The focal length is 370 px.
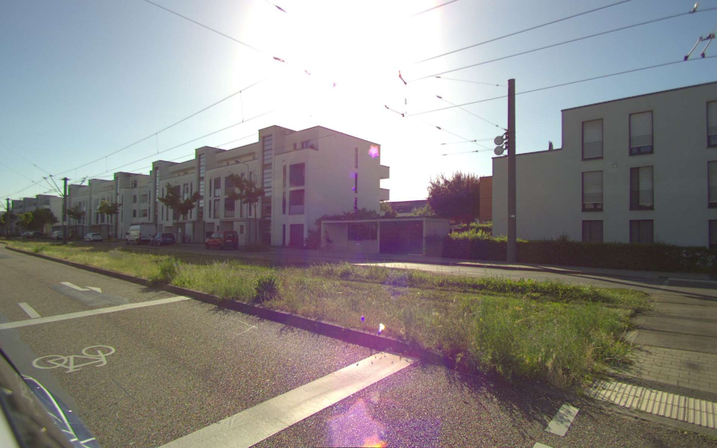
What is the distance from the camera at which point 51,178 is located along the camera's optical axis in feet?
128

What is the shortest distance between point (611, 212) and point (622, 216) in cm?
57

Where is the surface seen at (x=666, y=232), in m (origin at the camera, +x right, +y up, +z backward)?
(16.26, -0.51, -19.30)

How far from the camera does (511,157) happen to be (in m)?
20.5

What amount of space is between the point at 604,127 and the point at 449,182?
12137 millimetres

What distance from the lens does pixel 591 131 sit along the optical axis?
2184cm

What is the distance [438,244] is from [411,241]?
2.17 metres

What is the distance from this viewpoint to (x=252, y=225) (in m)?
39.0

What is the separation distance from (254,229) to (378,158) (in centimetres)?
1769

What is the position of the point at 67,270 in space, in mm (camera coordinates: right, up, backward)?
(-10951, -1799, -14316)

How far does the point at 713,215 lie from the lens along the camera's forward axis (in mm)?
18166

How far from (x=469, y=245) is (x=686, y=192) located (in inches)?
428

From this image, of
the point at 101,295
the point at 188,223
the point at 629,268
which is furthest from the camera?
the point at 188,223

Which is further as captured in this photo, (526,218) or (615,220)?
(526,218)

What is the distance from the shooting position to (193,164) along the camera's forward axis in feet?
187

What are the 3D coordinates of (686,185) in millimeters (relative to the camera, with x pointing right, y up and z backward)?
(16884, 1819, -18868)

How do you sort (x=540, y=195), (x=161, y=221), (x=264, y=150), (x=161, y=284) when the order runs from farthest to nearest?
(x=161, y=221) → (x=264, y=150) → (x=540, y=195) → (x=161, y=284)

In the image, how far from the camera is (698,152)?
731 inches

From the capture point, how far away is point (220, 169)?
160ft

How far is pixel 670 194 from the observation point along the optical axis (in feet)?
63.1

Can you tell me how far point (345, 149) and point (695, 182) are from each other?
30107mm

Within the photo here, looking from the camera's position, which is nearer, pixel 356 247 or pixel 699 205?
pixel 699 205
